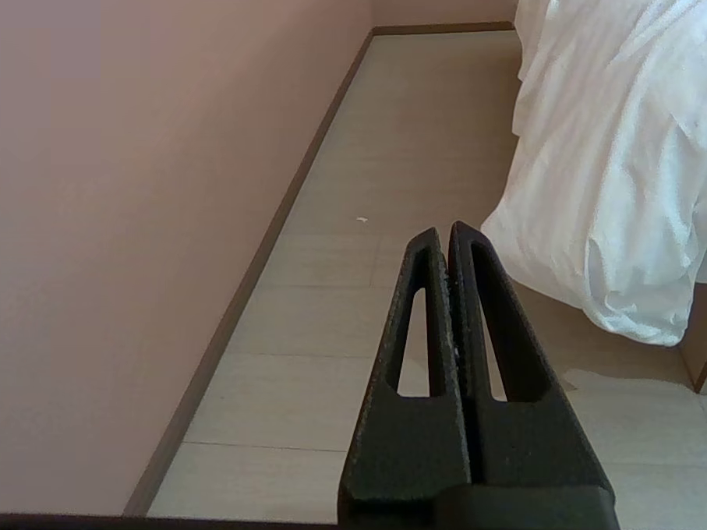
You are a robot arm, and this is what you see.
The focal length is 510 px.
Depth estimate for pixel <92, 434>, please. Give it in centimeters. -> 69.9 centimeters
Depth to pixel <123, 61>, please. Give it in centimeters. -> 75.0 centimeters
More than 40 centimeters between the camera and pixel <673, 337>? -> yes
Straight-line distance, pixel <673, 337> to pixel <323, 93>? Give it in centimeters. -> 140.2 centimeters
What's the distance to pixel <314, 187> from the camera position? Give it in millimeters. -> 1479 millimeters
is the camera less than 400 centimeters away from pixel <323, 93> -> yes
